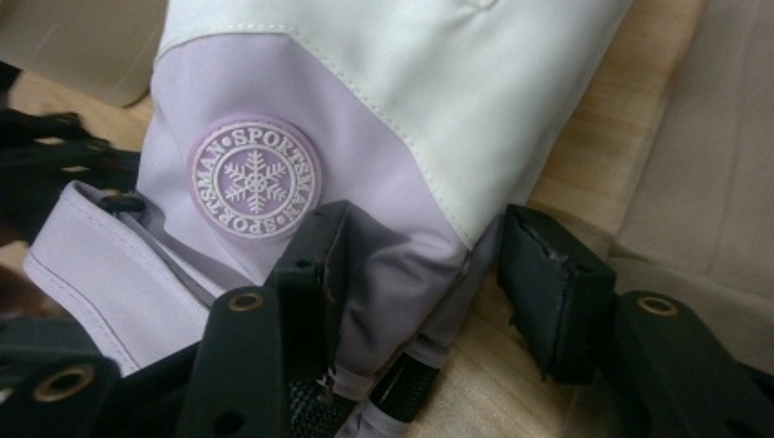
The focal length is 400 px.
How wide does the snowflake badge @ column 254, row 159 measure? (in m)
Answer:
0.029 metres
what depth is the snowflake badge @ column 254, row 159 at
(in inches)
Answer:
I'd estimate 3.5 inches.
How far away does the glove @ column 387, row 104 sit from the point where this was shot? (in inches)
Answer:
3.5 inches, roughly.
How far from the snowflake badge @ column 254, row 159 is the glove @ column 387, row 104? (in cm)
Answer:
roughly 3.2 centimetres
